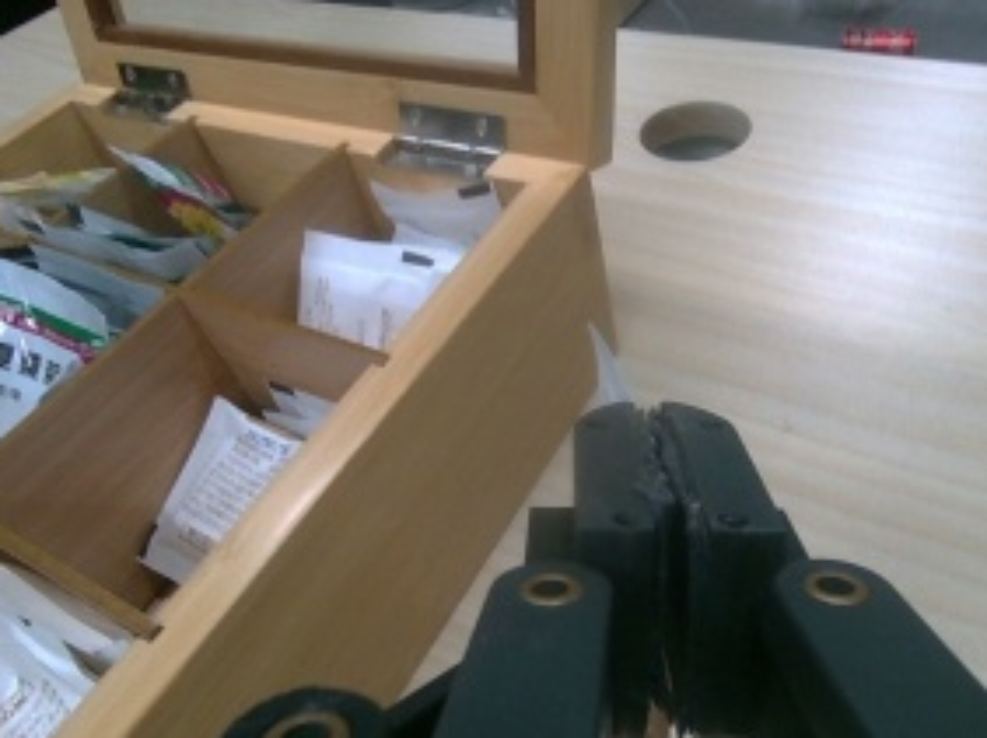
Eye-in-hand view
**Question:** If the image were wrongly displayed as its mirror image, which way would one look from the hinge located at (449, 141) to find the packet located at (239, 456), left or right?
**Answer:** right

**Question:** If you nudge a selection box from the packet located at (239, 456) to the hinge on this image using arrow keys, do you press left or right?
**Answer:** right

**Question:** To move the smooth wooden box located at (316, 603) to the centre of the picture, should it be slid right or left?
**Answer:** right

